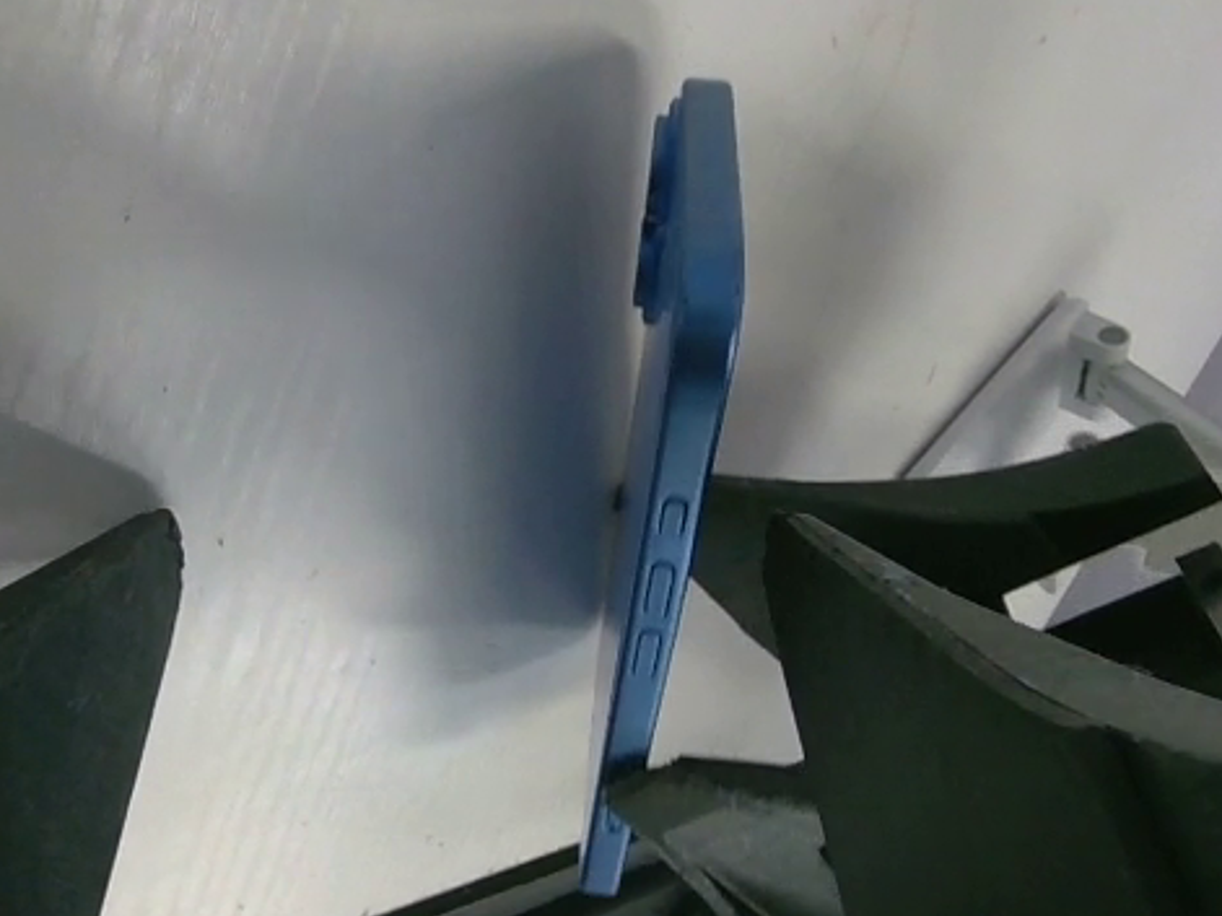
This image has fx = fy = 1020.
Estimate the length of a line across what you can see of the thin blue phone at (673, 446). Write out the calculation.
Actual size ~ 10.6 cm
Edges: (643, 766), (709, 81)
Apparent size = sqrt((709 - 643)**2 + (766 - 81)**2) = 688 px
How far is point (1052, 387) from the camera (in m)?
0.379
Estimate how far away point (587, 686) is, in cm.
26.3
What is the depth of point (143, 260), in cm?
12.8
